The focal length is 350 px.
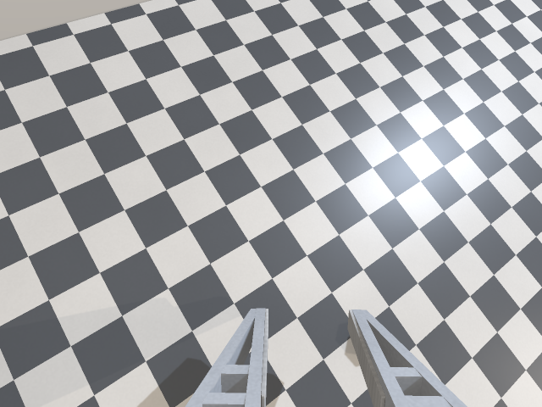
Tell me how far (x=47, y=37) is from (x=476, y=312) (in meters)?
0.206

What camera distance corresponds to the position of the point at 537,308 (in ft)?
0.468

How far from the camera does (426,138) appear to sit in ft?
0.537

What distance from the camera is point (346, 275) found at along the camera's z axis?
131 millimetres

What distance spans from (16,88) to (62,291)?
8.1cm

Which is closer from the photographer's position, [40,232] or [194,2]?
[40,232]

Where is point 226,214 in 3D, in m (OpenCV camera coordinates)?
(-0.017, 0.004, 0.131)

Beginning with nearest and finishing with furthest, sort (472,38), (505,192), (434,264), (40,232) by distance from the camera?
1. (40,232)
2. (434,264)
3. (505,192)
4. (472,38)

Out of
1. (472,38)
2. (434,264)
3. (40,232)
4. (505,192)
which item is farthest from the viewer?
(472,38)

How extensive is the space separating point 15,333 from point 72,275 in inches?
0.86

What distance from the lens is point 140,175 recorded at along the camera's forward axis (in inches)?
5.10

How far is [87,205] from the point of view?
122mm

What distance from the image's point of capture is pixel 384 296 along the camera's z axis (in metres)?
0.131

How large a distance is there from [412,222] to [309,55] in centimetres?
9.2

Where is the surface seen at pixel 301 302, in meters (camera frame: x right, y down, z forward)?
(0.011, 0.036, 0.124)

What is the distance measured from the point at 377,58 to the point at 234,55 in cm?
7.3

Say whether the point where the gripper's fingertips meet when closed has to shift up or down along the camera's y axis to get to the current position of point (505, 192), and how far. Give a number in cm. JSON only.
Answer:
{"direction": "up", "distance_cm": 3.9}

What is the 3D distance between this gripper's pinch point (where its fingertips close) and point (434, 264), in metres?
0.069

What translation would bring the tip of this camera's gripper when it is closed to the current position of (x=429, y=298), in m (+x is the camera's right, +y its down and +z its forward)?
(0.051, 0.003, 0.034)

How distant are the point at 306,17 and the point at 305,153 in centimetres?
8.0

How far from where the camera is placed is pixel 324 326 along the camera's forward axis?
4.84 inches

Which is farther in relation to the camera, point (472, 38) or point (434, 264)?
point (472, 38)

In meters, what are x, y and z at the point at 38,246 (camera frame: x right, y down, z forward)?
(-0.077, 0.014, 0.114)

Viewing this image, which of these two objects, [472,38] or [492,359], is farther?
[472,38]

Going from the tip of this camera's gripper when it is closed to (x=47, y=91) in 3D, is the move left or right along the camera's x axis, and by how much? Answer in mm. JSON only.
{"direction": "left", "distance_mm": 98}

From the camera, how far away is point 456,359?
0.421 ft

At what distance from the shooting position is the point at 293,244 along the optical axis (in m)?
0.132
